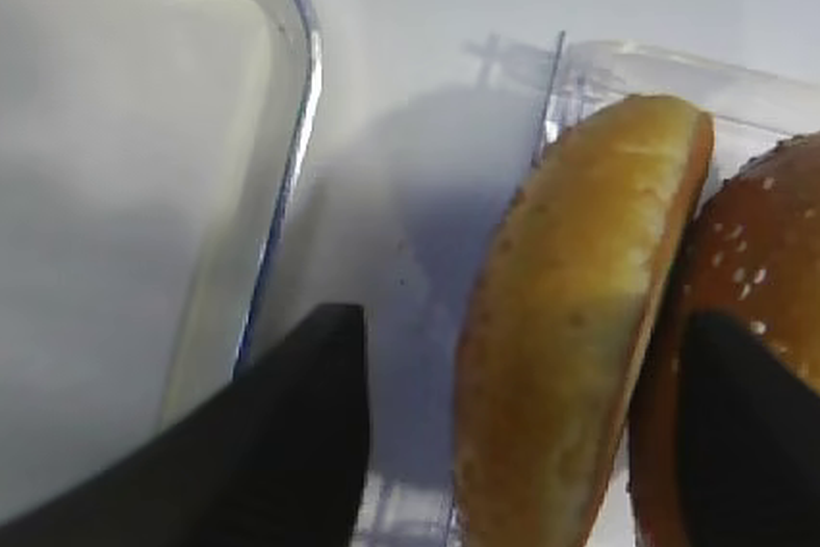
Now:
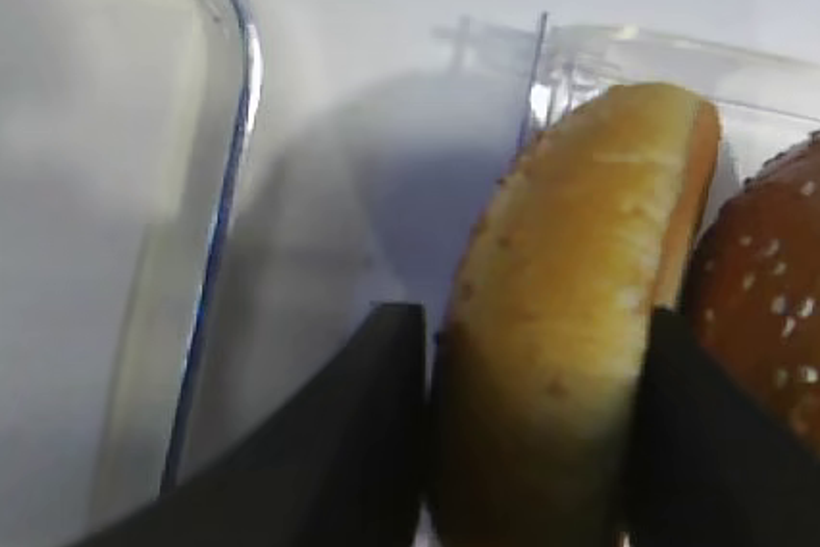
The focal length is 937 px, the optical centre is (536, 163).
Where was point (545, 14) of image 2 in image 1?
[563, 33]
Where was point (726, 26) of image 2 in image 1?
[718, 51]
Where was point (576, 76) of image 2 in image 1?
[587, 89]
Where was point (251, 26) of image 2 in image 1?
[315, 33]
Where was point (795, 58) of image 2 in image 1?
[777, 81]
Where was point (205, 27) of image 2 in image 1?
[271, 36]
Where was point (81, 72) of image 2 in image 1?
[165, 70]
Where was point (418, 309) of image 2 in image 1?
on the gripper
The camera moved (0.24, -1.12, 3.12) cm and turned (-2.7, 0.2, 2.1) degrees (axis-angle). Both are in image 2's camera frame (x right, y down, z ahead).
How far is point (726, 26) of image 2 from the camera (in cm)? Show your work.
Same point in image 1: (718, 51)
Lens distortion: small
Corrected for the turn = (718, 51) rotated by (2.7, -0.2, -2.1) degrees = (711, -1)
Parallax in y = -1 − 26 = -27 px
Pixels from centre = -1 − 163 = -164 px
Depth = (focal length × move down − pixels from centre × move ahead) / parallax = (937 × (-1.12) − (-164) × 3.12) / (-27) = (-1049.44 − (-511.68)) / (-27) = -537.76 / (-27) = 19.9 cm
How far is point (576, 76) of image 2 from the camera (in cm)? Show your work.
Same point in image 1: (587, 89)
Lens distortion: small
Corrected for the turn = (587, 89) rotated by (2.7, -0.2, -2.1) degrees = (580, 43)
Parallax in y = 43 − 76 = -33 px
Pixels from centre = 43 − 163 = -120 px
Depth = (focal length × move down − pixels from centre × move ahead) / parallax = (937 × (-1.12) − (-120) × 3.12) / (-33) = (-1049.44 − (-374.4)) / (-33) = -675.04 / (-33) = 20.5 cm
